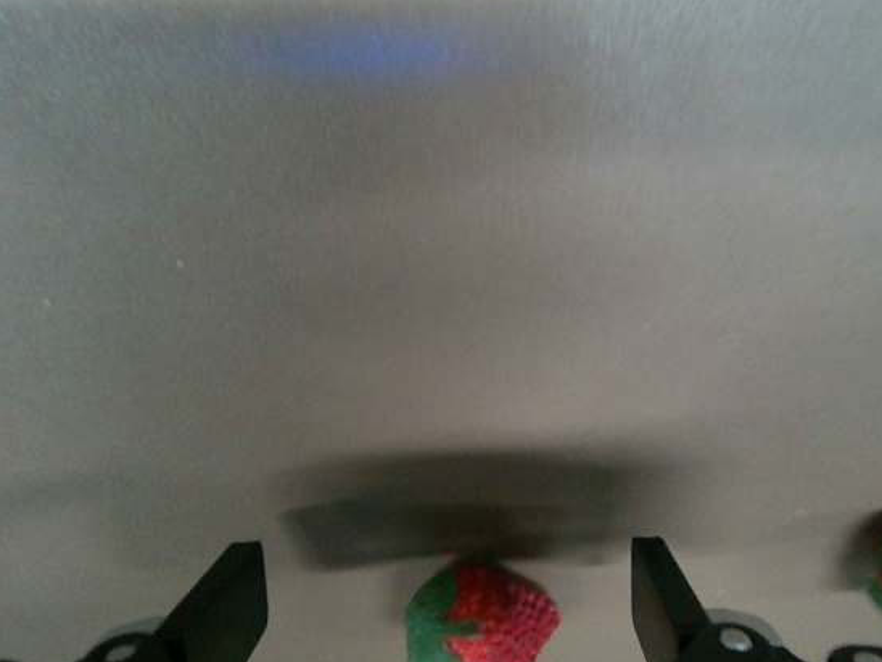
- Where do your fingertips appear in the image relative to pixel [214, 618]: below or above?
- above
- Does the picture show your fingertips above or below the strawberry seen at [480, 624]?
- above
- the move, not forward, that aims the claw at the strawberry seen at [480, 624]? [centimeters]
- right: 0.8 cm, then down: 1.1 cm
